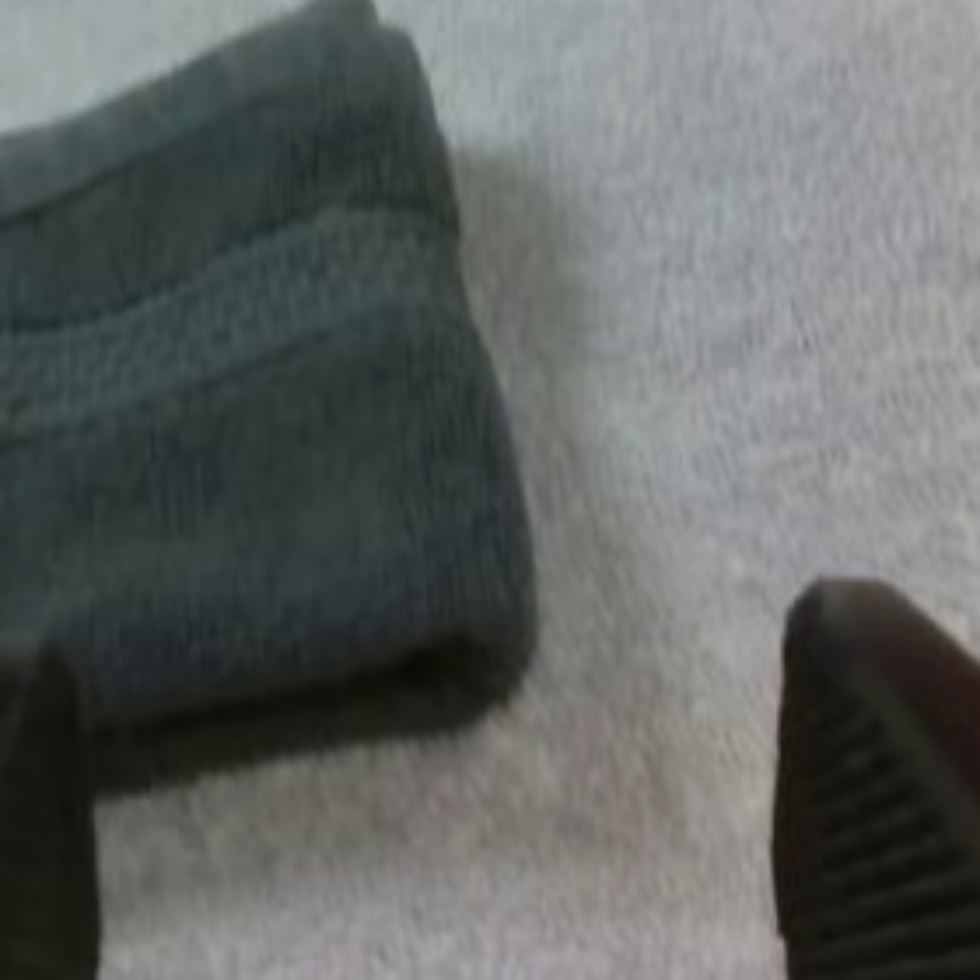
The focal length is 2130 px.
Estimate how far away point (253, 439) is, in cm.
31.6
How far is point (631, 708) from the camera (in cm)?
30.8
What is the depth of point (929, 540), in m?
0.311
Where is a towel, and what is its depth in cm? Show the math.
Position in the image: (117, 383)
Opposite edges: (3, 138), (130, 784)
Size in the image = √((130 - 3)² + (784 - 138)²) = 658 px
True size ≈ 10.9 cm
Distance = focal length × true size / size in the image = 2130 × 10.9 / 658 = 35.3 cm
